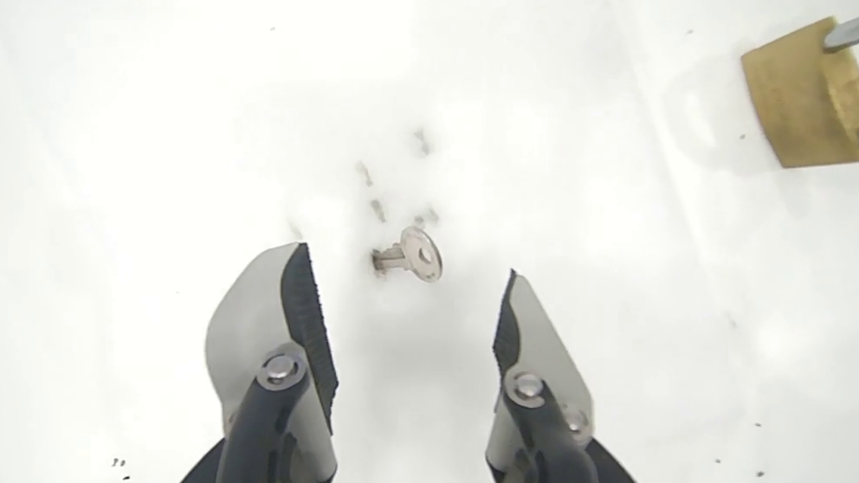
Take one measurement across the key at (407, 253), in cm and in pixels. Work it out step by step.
Real size ≈ 1.7 cm
Endpoints: (405, 270), (413, 226)
Size in pixels = √((413 - 405)² + (270 - 226)²) = 45 px
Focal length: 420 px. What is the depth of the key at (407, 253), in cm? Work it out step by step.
Depth = focal length · real size / size in pixels = 420 · 1.7 / 45 = 15.9 cm
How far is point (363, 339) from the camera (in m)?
0.17
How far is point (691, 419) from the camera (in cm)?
16.9
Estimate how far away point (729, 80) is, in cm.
14.5
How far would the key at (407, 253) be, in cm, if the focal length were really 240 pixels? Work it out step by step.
Depth = focal length · real size / size in pixels = 240 · 1.7 / 45 = 9.1 cm
